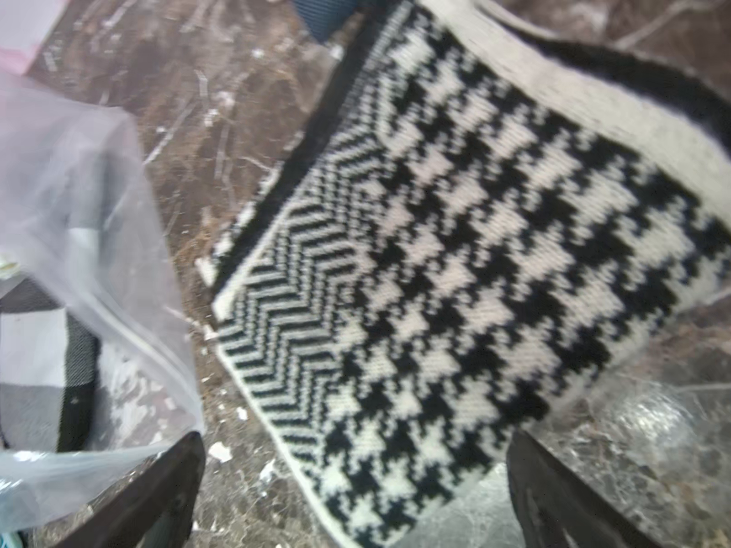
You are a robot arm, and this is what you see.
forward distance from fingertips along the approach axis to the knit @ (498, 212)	6.3 centimeters
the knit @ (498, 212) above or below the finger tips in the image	above
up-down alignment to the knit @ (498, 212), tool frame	up: 5.3 centimeters
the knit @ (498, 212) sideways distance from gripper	right: 5.9 centimeters
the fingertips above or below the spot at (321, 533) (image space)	above
